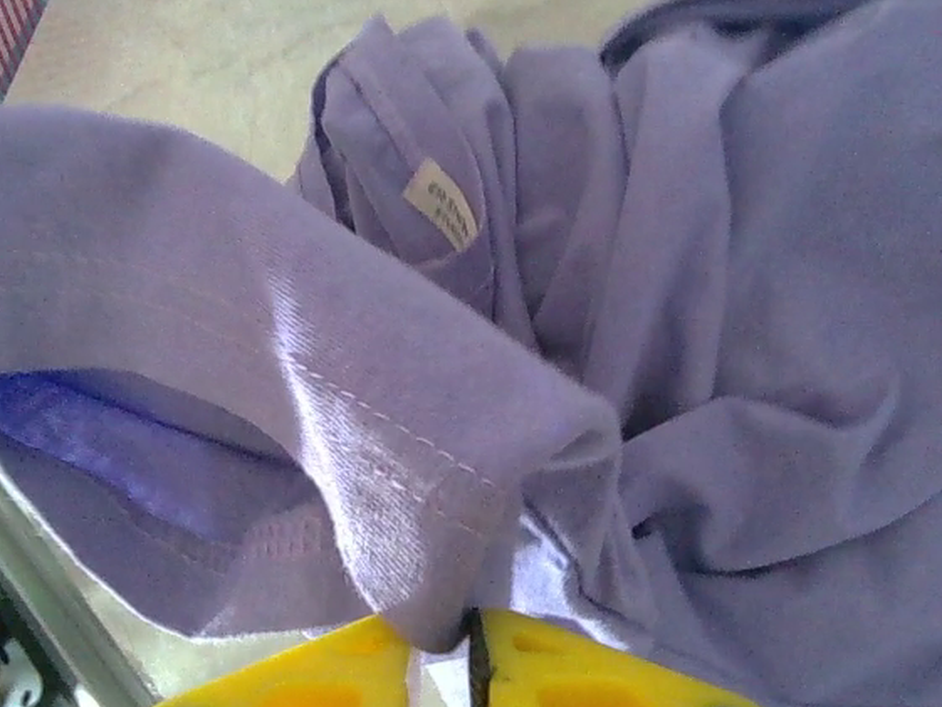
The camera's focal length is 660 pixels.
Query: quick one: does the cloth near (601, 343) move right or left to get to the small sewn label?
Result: left
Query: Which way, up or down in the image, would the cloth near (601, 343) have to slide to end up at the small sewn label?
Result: up
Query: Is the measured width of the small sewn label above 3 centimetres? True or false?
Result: false
